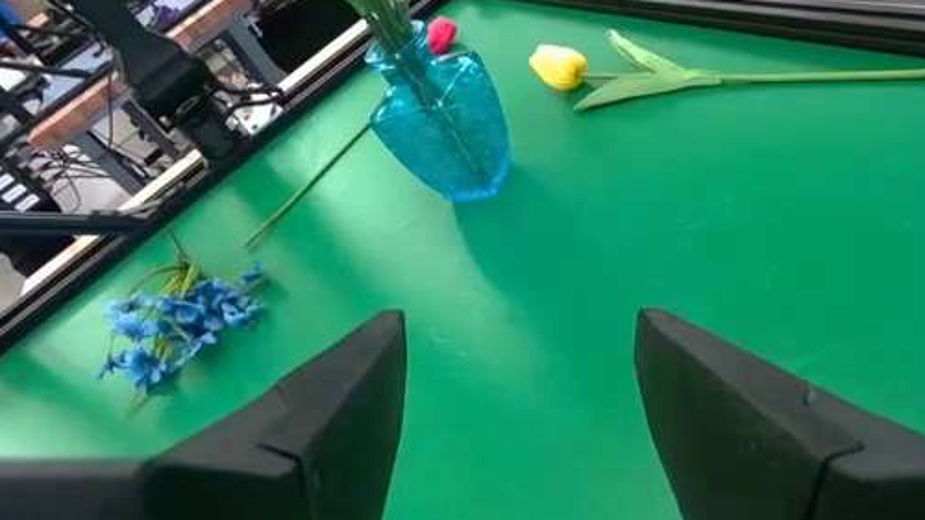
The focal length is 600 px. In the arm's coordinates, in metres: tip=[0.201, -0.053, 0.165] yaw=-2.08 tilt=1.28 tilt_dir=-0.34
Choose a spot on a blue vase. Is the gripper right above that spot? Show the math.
Blue vase: pixel (441, 121)
Where the gripper would land: below the picture
Offset right in the picture ≈ -0.080 m
Offset up in the picture ≈ 0.274 m
Picture right, in the arm's axes = (cos(yaw), sin(yaw)) = (cos(-2.08), sin(-2.08)) = (-0.487, -0.873)
Picture up, in the arm's axes = (-sin(yaw), cos(yaw)) = (0.873, -0.487)
Move = offset right × picture right + offset up × picture up = -0.080 × (-0.487, -0.873) + 0.274 × (0.873, -0.487) = (0.278, -0.064) m
Target = tip + move = (0.201, -0.053) + (0.278, -0.064) = (0.479, -0.117) m
Distance to move = √(0.278² + (-0.064)²) = 0.285 m
Lined up (within 0.02 m)? 0.285 ≥ 0.02, so no
